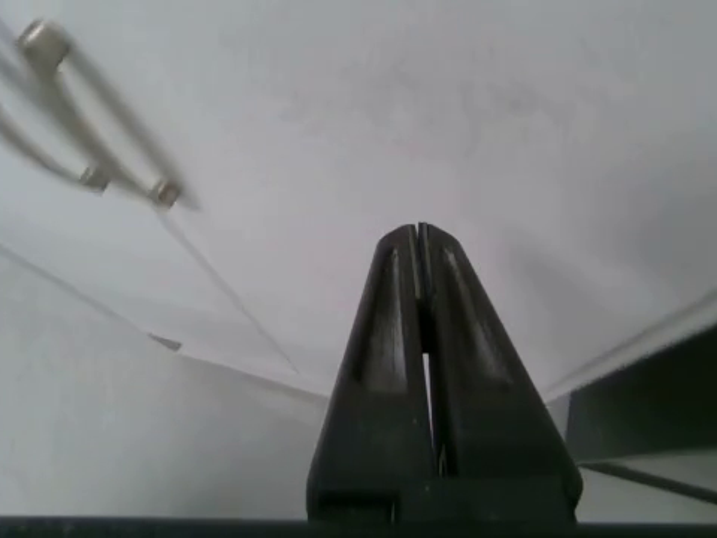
Question: The surface at (15, 422) closer than 70 cm to the lens?
Answer: no

Question: is the camera less than 40 cm away from the surface at (112, 443)
Answer: no

Question: Distance from camera: which is greater, the surface at (695, 374) or the surface at (133, 461)?
Answer: The surface at (133, 461) lies farther out.

Question: Report the depth value at the surface at (268, 508).
Answer: Approximately 87.1 cm.

Question: camera to the surface at (296, 484) distance pls
Answer: Somewhere near 88.6 cm.

Question: The surface at (144, 431) closer than 50 cm to the lens?
Answer: no

